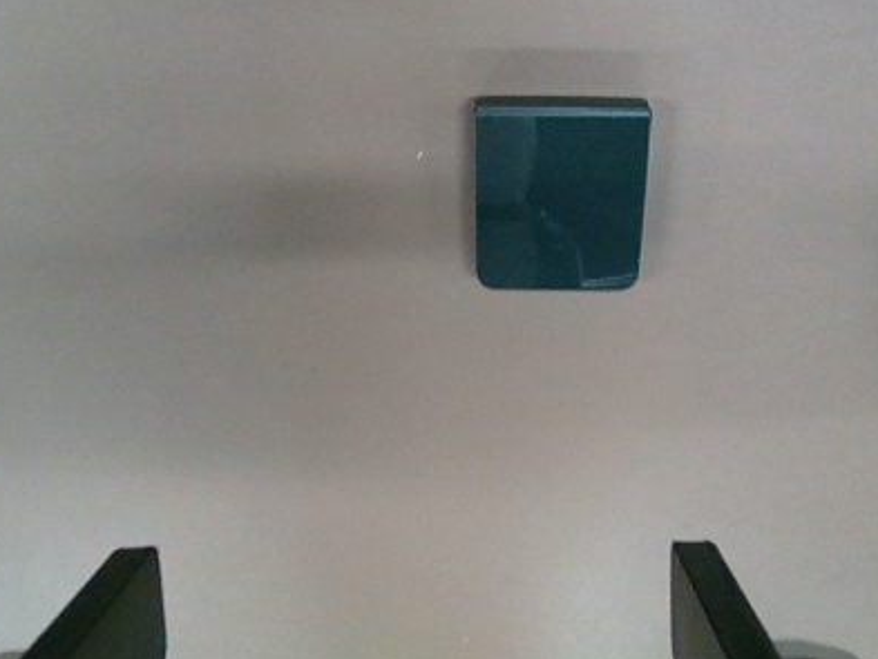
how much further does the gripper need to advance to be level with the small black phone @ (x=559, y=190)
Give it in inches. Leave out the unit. 8.1
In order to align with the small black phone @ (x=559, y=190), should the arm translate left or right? right
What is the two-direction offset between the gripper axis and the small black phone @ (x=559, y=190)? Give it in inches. 1.9 to the right; 2.3 up
